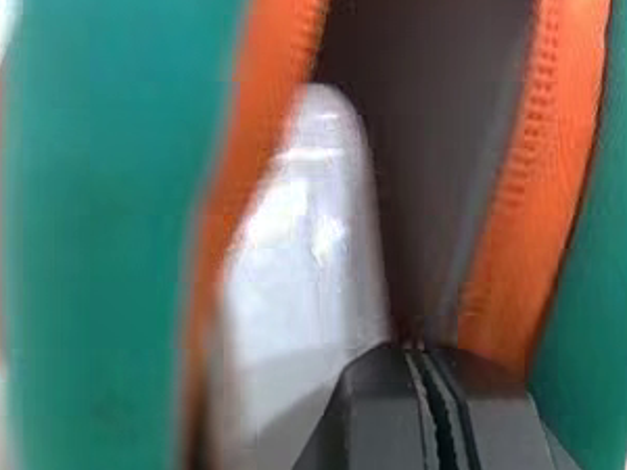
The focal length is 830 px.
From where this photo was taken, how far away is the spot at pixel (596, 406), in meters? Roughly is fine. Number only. 0.09
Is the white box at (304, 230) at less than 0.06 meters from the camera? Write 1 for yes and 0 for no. 0
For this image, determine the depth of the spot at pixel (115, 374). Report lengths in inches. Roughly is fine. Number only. 3
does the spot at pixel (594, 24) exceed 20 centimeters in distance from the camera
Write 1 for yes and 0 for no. 0
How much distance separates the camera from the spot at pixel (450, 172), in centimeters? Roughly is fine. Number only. 11
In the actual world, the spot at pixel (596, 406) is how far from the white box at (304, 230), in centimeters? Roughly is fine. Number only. 4
